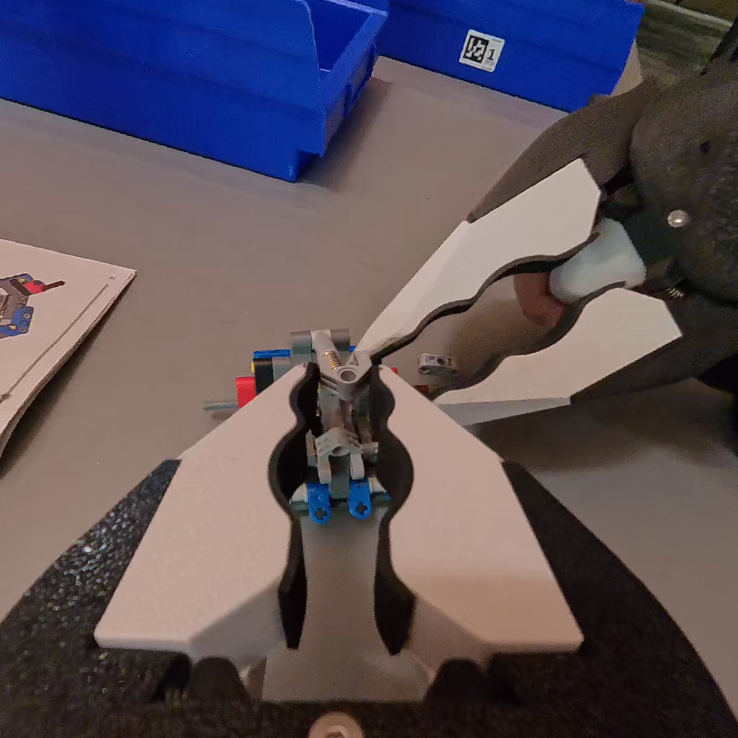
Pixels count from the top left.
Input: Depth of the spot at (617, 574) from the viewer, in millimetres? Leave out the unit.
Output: 72
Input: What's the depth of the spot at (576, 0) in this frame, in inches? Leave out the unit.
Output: 20.3
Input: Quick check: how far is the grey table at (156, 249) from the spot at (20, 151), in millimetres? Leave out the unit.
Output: 127
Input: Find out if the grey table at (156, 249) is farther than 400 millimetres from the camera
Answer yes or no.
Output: No.
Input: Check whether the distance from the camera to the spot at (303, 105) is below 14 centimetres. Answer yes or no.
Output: No.
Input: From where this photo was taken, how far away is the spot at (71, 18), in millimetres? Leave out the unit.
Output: 286
